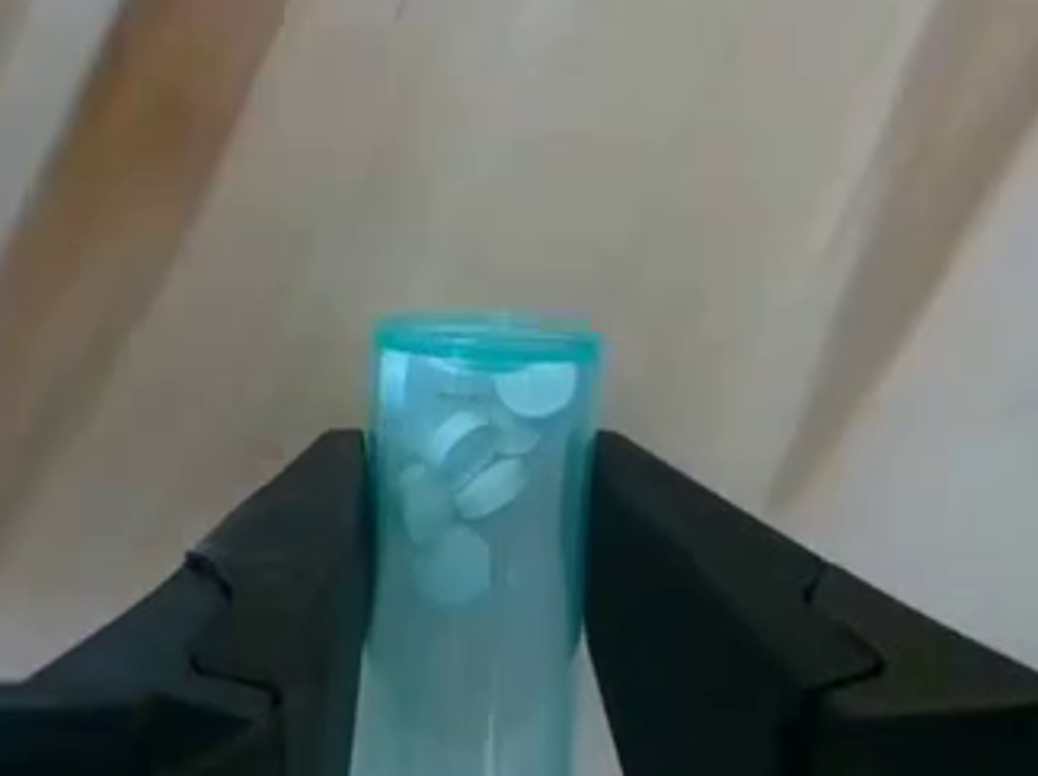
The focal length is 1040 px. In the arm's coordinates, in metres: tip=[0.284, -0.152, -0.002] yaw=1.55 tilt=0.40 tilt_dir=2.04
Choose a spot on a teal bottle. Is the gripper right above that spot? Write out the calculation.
Teal bottle: at (480, 522)
Spot straight below the gripper: (488, 482)
Error right in the image ≈ -0.007 m
Error up in the image ≈ 0.002 m
Image right, in the arm's axes = (cos(yaw), sin(yaw)) = (cos(1.55), sin(1.55)) = (0.021, 1.000)
Image up, in the arm's axes = (-sin(yaw), cos(yaw)) = (-1.000, 0.021)
Move = error right × image right + error up × image up = -0.007 × (0.021, 1.000) + 0.002 × (-1.000, 0.021) = (-0.002, -0.007) m
Target = tip + move = (0.284, -0.152) + (-0.002, -0.007) = (0.282, -0.159) m
Distance to move = √((-0.002)² + (-0.007)²) = 0.007 m
Lined up (within 0.02 m)? 0.007 < 0.02, so yes
